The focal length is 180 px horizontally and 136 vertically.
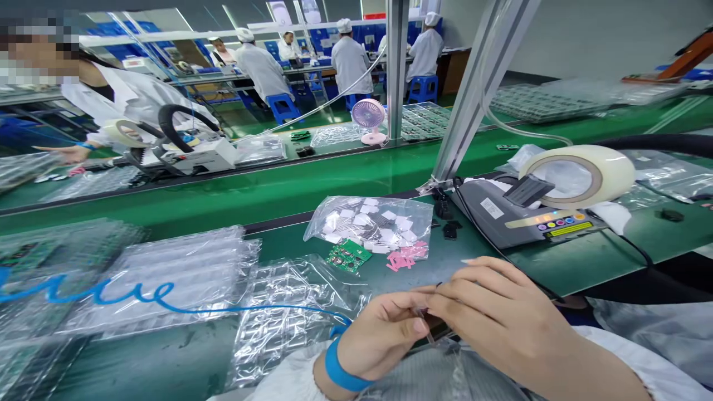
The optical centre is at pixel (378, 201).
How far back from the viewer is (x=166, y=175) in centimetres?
65.2

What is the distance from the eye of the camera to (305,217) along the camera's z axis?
511mm

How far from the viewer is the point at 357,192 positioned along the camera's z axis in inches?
46.92

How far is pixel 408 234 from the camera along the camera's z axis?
0.40m

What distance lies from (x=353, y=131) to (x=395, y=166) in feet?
0.99

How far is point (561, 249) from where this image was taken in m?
0.38

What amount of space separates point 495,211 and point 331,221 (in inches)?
13.83

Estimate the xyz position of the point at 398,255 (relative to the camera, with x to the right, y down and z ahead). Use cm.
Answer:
(4.2, 15.2, 37.3)

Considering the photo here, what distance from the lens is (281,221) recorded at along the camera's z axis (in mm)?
491

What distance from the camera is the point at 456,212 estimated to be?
44.3 cm

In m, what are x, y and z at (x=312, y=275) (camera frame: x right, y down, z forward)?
(-0.134, 0.204, 0.361)

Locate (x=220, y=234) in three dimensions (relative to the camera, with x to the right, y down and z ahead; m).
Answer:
(-0.348, 0.098, 0.389)

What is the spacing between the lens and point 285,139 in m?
0.82

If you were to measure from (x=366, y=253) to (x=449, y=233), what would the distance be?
0.655ft

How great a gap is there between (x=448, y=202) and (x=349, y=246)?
28.7 centimetres

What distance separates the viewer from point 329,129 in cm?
88.8

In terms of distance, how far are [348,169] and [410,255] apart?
642mm
